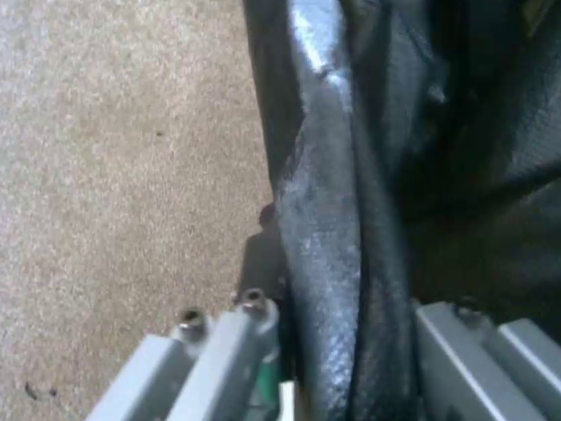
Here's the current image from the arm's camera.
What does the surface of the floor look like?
speckled and grainy
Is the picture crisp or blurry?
somewhat blurry
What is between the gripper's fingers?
an edge of shiny black material
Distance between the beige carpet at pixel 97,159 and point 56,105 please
~6 cm
